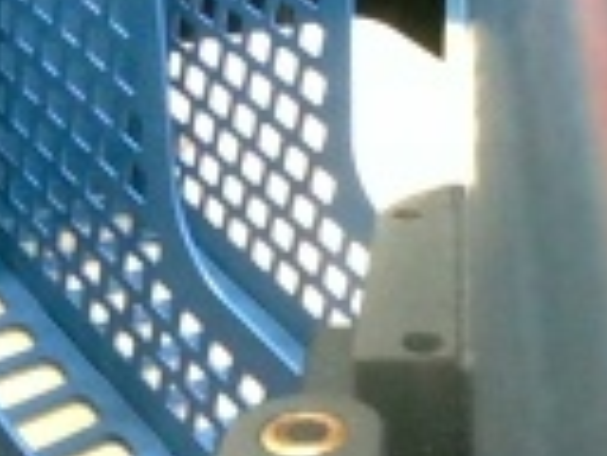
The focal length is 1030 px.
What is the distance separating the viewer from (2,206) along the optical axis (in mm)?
458

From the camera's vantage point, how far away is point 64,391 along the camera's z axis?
418 millimetres

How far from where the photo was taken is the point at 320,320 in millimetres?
448

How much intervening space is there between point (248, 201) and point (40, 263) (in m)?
0.091

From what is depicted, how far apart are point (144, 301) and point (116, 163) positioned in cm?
5.1

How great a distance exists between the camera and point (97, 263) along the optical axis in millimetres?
413

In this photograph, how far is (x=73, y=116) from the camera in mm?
394

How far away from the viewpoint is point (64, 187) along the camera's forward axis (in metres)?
0.415

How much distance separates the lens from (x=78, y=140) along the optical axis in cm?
39.5

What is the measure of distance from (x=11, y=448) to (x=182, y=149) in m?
0.230

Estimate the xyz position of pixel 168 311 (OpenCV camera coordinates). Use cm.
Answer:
(-4.7, 3.0, 38.1)

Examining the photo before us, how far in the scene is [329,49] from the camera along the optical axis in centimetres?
40.0

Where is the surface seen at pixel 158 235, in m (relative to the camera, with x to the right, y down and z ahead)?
(-0.049, 0.002, 0.369)
